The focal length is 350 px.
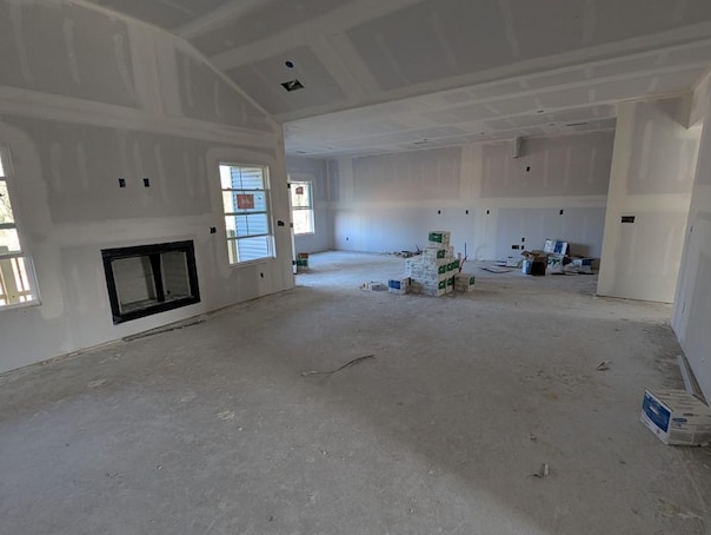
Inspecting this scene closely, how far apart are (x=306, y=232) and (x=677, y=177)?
8347 millimetres

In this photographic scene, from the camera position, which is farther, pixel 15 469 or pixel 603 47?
pixel 603 47

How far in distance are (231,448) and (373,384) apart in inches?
46.4

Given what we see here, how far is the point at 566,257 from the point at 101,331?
7.97 m

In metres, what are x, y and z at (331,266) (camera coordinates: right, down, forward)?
(-0.57, -0.01, 8.36)

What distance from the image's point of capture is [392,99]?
14.5 feet

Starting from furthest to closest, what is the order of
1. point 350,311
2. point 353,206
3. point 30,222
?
point 353,206 > point 350,311 > point 30,222

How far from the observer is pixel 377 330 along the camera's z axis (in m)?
4.08

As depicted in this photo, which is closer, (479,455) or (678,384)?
(479,455)

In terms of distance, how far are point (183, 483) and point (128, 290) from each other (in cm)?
323

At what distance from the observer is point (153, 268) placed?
456 centimetres

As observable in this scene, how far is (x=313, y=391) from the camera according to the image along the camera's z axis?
2799 millimetres

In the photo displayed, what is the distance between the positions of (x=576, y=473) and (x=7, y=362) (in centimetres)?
466

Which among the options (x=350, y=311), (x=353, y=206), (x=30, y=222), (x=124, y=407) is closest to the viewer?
(x=124, y=407)

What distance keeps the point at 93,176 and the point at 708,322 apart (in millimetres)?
5723

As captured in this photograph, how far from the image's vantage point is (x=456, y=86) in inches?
156

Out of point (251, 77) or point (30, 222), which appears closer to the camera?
point (30, 222)

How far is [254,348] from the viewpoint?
12.2 ft

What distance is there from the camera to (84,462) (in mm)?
2105

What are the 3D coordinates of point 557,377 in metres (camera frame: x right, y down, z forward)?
(1.71, 0.94, 2.90)

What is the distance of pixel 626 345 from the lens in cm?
348

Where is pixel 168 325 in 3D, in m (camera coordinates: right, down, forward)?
(-2.36, 0.74, 4.42)

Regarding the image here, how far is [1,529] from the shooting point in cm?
167
